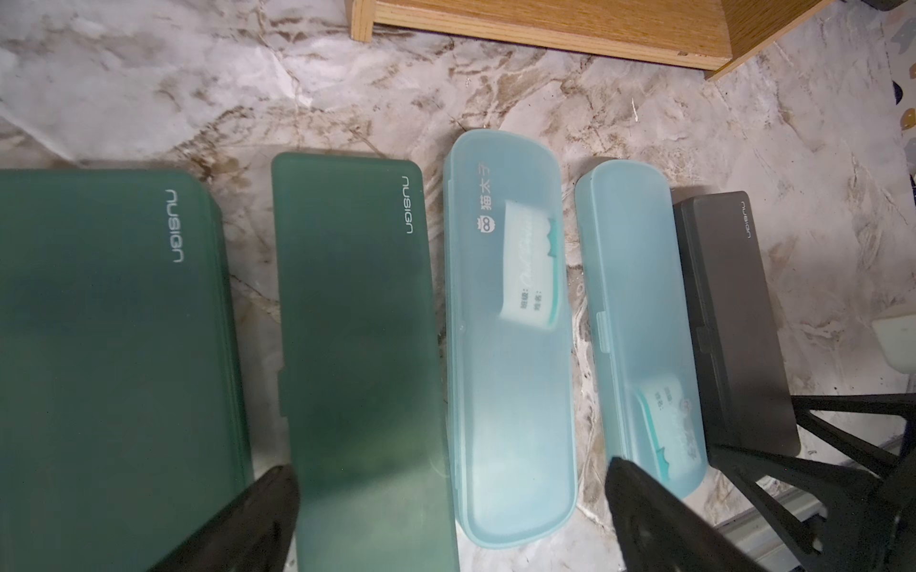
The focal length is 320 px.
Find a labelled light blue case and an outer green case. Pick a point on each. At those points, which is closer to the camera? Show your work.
Labelled light blue case: at (631, 260), depth: about 21.6 cm
Outer green case: at (360, 378), depth: about 14.2 cm
Comparison: 14.2 < 21.6
Closer to the camera: outer green case
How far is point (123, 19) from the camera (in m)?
0.14
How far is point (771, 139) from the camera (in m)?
0.32
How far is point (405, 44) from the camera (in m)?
0.19
